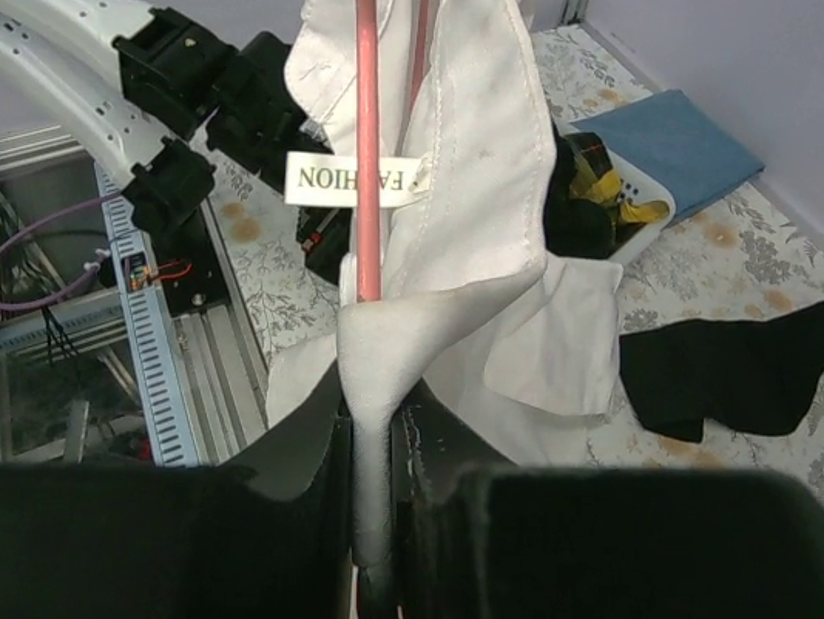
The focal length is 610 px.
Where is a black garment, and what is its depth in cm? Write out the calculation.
Pixel: (747, 375)
Edges: (741, 322), (761, 434)
Span in pixels = √((761 - 741)² + (434 - 322)²) = 114 px
Physical span ≈ 12.6 cm
Depth = focal length × physical span / span in pixels = 610 × 12.6 / 114 = 67.4 cm
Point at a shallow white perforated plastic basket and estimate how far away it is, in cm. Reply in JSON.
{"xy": [641, 187], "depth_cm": 69.4}
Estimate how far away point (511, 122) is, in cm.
15.0
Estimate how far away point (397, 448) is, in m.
0.079
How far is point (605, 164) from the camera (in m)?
0.679
